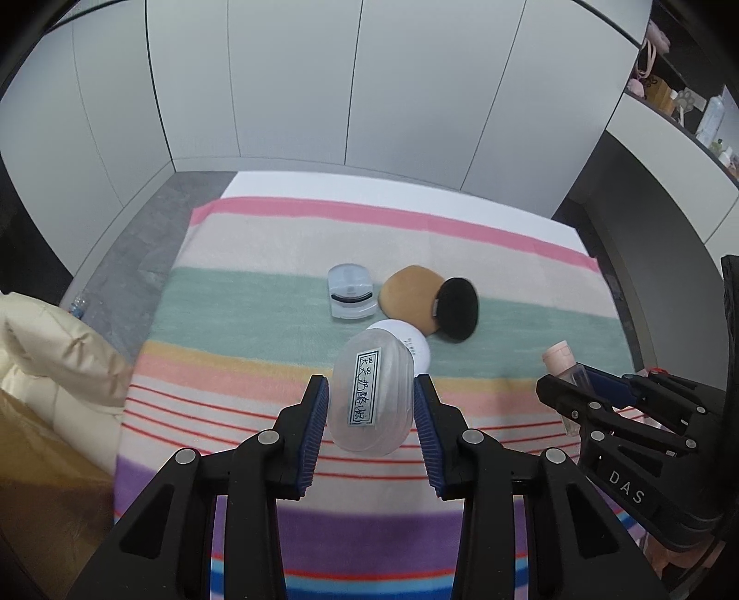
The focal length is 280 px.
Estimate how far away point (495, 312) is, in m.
0.26
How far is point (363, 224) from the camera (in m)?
0.30
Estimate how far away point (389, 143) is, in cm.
90.7
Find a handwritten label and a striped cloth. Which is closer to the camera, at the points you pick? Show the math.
Handwritten label: at (363, 390), depth ~ 11.5 cm
Striped cloth: at (242, 330), depth ~ 21.9 cm
Depths: 11.5 < 21.9
Closer to the camera: handwritten label
